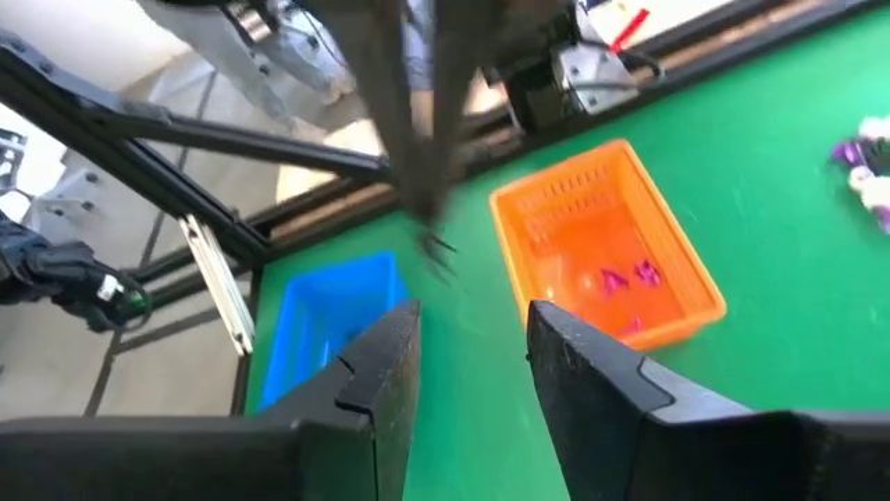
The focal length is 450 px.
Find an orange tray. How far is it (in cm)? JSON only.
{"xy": [665, 249], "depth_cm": 31.0}
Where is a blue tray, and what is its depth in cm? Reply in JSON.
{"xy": [341, 295], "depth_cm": 41.7}
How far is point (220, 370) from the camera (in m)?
1.629
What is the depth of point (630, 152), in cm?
32.5
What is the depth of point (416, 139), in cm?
12.9
